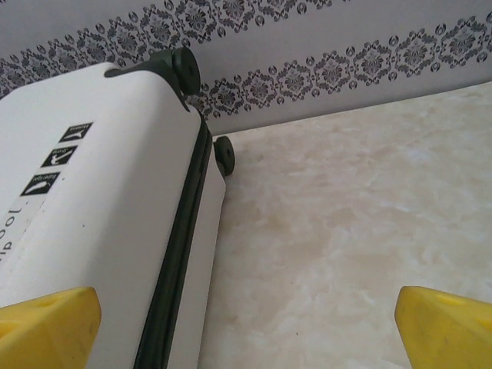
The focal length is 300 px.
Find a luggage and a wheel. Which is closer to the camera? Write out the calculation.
Luggage: at (113, 167), depth ≈ 22.6 cm
Wheel: at (223, 145), depth ≈ 46.9 cm
Compare the depths: 22.6 < 46.9
Closer to the camera: luggage
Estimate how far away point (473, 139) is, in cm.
39.4
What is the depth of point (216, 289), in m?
0.366
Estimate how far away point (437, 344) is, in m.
0.075
